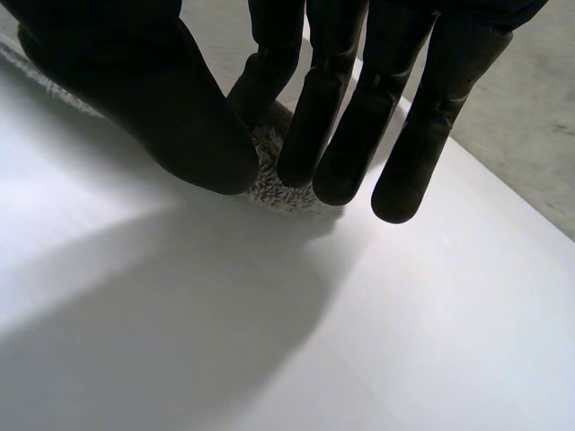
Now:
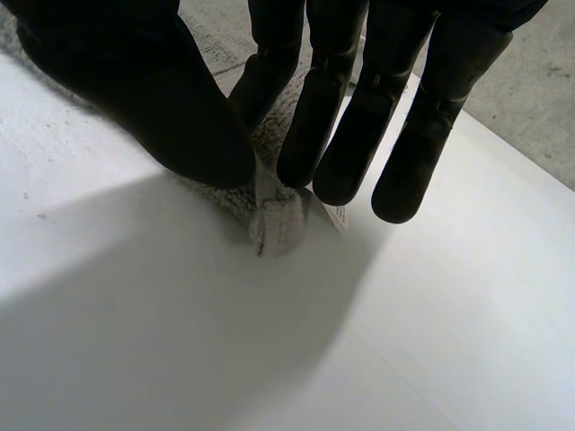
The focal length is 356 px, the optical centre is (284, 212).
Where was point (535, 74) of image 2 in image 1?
[542, 130]
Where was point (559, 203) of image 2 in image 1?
[558, 254]
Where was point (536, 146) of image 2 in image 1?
[540, 196]
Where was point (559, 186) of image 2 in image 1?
[559, 235]
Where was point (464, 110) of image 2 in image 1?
[473, 157]
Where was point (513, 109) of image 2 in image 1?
[519, 160]
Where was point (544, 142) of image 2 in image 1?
[547, 192]
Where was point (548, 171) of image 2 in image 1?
[549, 219]
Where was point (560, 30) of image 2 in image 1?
[567, 92]
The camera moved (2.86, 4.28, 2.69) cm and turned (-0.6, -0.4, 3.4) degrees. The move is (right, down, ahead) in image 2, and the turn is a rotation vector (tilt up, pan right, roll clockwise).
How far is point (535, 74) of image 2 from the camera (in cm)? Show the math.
Same point in image 1: (542, 130)
Lens distortion: small
Without the rotation = (542, 130) rotated by (0.6, 0.4, -3.4) degrees = (541, 110)
Parallax in y = 110 - 74 = 36 px
Pixels from centre = 110 - 212 = -102 px
Depth = (focal length * move down - pixels from centre * move ahead) / parallax = (356 * 4.28 - (-102) * 2.69) / 36 = (1523.68 - (-274.38)) / 36 = 1798.06 / 36 = 49.9 cm
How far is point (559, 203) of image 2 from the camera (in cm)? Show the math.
Same point in image 1: (558, 254)
Lens distortion: small
Without the rotation = (558, 254) rotated by (0.6, 0.4, -3.4) degrees = (564, 234)
Parallax in y = 234 - 203 = 31 px
Pixels from centre = 234 - 212 = 22 px
Depth = (focal length * move down - pixels from centre * move ahead) / parallax = (356 * 4.28 - 22 * 2.69) / 31 = (1523.68 - 59.18) / 31 = 1464.5 / 31 = 47.2 cm
